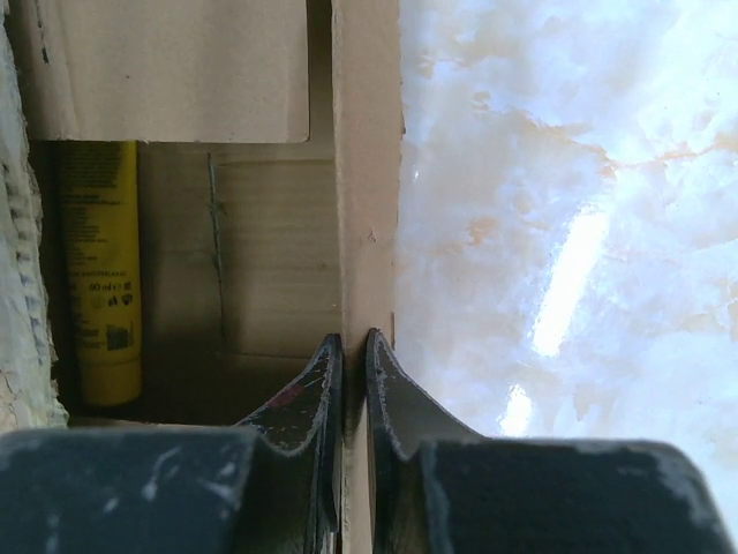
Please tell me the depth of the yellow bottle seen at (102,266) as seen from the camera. 174 millimetres
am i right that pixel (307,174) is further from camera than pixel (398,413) yes
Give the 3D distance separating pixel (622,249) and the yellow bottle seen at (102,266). 221 millimetres
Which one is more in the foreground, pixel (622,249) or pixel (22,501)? pixel (22,501)
